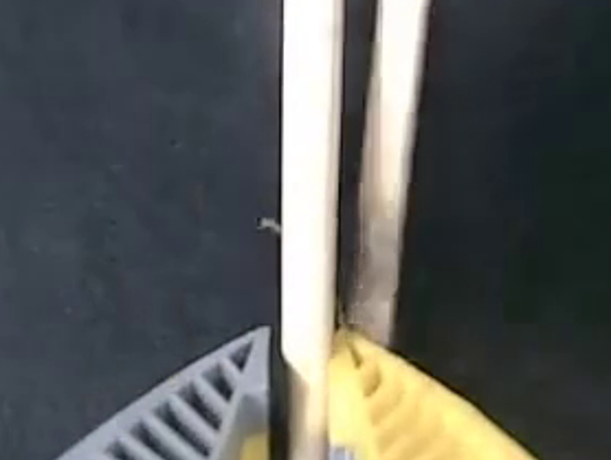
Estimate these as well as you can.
How far is the wooden chopstick at [313, 20] from me, looking through this camera? Give it in cm.
Around 12.3cm.
How far is the surface at [456, 141] from me, looking through this camera? Give it in cm.
Around 13.1cm.
How far is the surface at [332, 212] from me, looking through this camera? Give it in cm.
Around 13.2cm.
How far is the surface at [429, 241] from me, looking through this camera? Give it in cm.
Around 13.6cm.
How far is the surface at [1, 69] from me, looking through this camera? Give it in cm.
Around 13.7cm.
